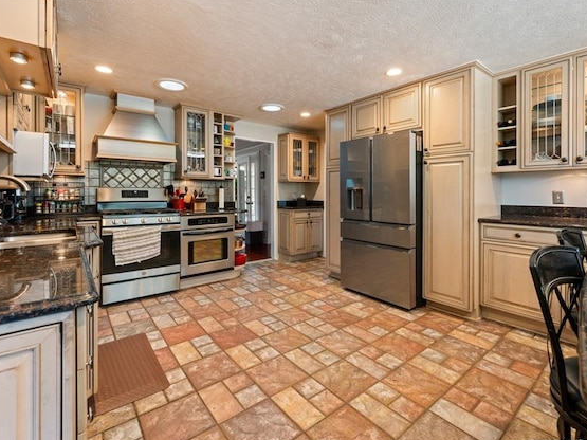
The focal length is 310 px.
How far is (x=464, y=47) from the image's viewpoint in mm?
2305

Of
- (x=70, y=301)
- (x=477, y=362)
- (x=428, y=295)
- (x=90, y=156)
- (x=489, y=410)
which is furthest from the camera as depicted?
(x=90, y=156)

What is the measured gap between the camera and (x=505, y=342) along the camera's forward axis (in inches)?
89.4

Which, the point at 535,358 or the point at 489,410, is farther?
the point at 535,358

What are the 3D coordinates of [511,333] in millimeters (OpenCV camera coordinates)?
(1740, 907, 2410)

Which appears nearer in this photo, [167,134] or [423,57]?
[423,57]

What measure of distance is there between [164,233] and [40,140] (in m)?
1.42

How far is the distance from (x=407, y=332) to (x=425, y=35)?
87.6 inches

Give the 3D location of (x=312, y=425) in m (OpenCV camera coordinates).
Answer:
(0.09, 0.99, 1.49)

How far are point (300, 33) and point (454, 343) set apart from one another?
99.0 inches

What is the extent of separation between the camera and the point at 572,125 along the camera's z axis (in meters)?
2.40

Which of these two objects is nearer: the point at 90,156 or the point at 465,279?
the point at 465,279

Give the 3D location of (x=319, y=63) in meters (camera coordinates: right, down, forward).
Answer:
(0.23, -1.35, 2.69)

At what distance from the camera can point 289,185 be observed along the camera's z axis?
5.53m

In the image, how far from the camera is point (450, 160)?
2.75m

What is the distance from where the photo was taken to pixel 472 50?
2.35 metres

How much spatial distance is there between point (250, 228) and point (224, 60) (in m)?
4.41

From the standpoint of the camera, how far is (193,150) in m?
4.08

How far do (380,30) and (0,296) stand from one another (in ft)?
7.86

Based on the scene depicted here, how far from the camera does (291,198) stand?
5581mm

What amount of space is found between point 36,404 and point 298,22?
228 centimetres

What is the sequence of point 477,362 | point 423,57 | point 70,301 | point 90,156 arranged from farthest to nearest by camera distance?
point 90,156
point 423,57
point 477,362
point 70,301

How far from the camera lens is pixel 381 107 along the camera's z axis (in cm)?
332
